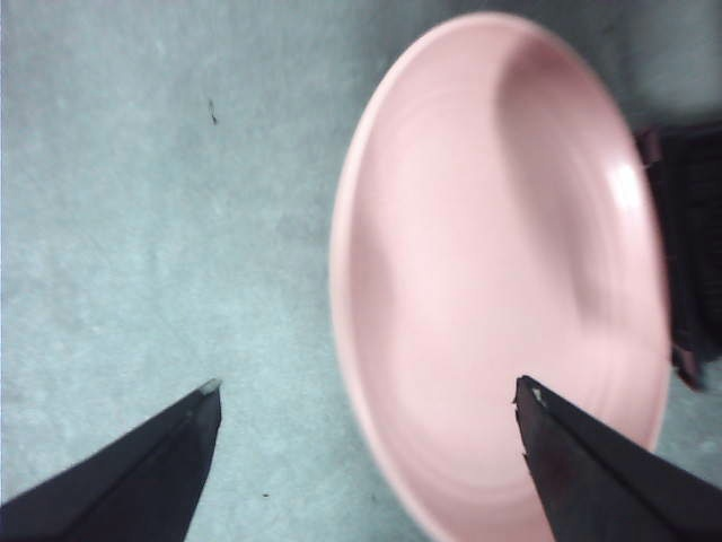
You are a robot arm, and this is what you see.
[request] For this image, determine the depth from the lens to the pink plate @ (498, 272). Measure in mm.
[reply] around 237 mm
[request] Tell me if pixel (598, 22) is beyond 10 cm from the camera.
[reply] yes
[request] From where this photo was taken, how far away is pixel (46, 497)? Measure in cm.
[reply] around 7.7 cm
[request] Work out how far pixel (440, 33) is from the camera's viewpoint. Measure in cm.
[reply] around 18.7 cm
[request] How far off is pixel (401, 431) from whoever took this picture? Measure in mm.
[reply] around 178 mm
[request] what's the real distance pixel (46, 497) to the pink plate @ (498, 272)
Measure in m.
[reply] around 0.196 m
